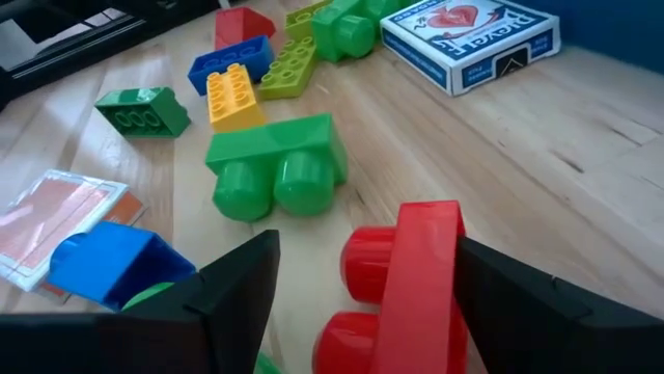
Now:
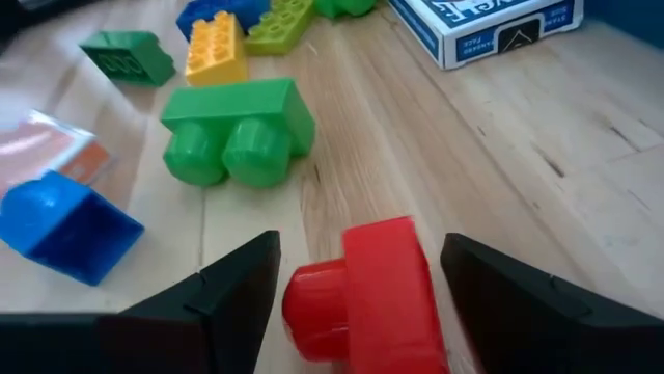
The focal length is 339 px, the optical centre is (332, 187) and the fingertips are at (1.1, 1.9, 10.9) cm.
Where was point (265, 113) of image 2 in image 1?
[310, 146]
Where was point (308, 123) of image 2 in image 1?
[344, 152]
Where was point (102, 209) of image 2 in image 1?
[162, 251]
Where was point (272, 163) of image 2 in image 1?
[323, 190]
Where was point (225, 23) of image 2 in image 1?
[240, 73]
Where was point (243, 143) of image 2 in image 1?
[293, 175]
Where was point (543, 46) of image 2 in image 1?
[533, 69]
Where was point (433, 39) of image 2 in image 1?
[440, 71]
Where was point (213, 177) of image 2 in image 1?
[261, 211]
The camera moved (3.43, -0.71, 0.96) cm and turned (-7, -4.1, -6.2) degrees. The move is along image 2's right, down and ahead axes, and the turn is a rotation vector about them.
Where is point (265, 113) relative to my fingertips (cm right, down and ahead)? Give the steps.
In image 1: (310, 146)
Lens distortion: small
With the camera's turn undone = (310, 146) rotated by (7, 4.1, 6.2) degrees = (341, 102)
Parallax in x = 341 − 265 = 76 px
Pixels from centre = 341 − 332 = 9 px
Depth = (focal length × move right − pixels from centre × move ahead) ÷ parallax = (339 × 3.43 − 9 × 0.96) ÷ 76 = (1162.77 − 8.64) ÷ 76 = 1154.13 ÷ 76 = 15.2 cm
Right of the camera = (x − centre x) × depth ÷ focal length = (265 − 332) × 15.2 ÷ 339 = -3.0 cm
Down from the camera = (y − centre y) × depth ÷ focal length = (113 − 187) × 15.2 ÷ 339 = -3.3 cm
Offset = (right, down, depth) − fingertips = (-3.0, -3.3, 15.2) − (1.1, 1.9, 10.9) = (-4.1, -5.2, 4.3) cm
Between the fingers? no
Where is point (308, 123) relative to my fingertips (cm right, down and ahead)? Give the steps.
In image 1: (344, 152)
Lens distortion: small
With the camera's turn undone = (344, 152) rotated by (7, 4.1, 6.2) degrees = (375, 112)
Parallax in x = 375 − 308 = 67 px
Pixels from centre = 375 − 332 = 43 px
Depth = (focal length × move right − pixels from centre × move ahead) ÷ parallax = (339 × 3.43 − 43 × 0.96) ÷ 67 = (1162.77 − 41.28) ÷ 67 = 1121.49 ÷ 67 = 16.7 cm
Right of the camera = (x − centre x) × depth ÷ focal length = (308 − 332) × 16.7 ÷ 339 = -1.2 cm
Down from the camera = (y − centre y) × depth ÷ focal length = (123 − 187) × 16.7 ÷ 339 = -3.2 cm
Offset = (right, down, depth) − fingertips = (-1.2, -3.2, 16.7) − (1.1, 1.9, 10.9) = (-2.3, -5.1, 5.8) cm
Between the fingers? no
